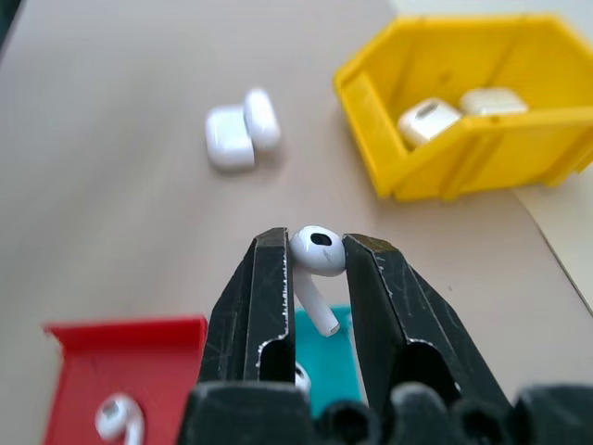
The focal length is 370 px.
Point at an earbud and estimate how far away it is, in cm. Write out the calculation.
Pixel: (118, 416)
Edges: (95, 419), (143, 419)
Size in the image = 143 - 95 = 48 px
Actual size ≈ 1.9 cm
Depth = focal length * actual size / size in the image = 370 * 1.9 / 48 = 14.6 cm
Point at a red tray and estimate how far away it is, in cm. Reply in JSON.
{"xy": [149, 361], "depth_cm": 16.6}
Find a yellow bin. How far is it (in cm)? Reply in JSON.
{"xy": [422, 57], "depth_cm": 25.8}
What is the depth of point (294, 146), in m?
0.25
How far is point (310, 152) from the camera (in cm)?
24.6
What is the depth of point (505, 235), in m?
0.22
